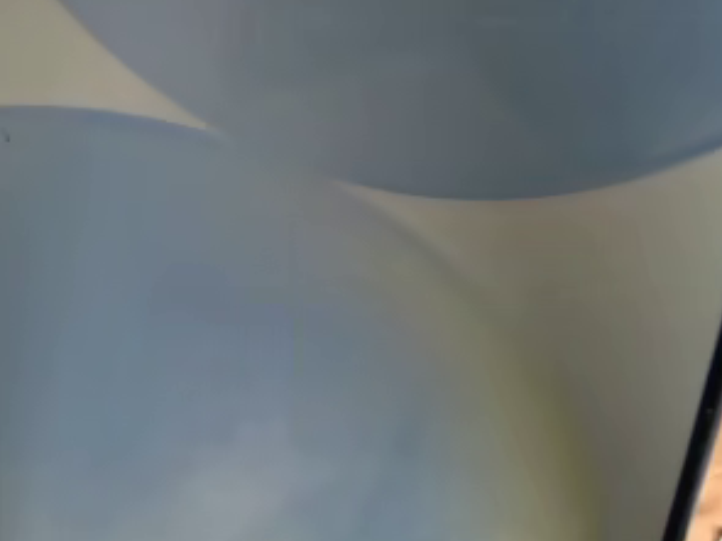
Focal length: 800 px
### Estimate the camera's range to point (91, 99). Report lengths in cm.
6.3 centimeters

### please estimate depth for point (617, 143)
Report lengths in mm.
64 millimeters

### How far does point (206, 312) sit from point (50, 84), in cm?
2.2 centimeters

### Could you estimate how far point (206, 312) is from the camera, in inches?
2.7 inches

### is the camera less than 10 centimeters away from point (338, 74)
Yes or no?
yes

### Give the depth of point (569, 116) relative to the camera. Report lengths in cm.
6.4 centimeters

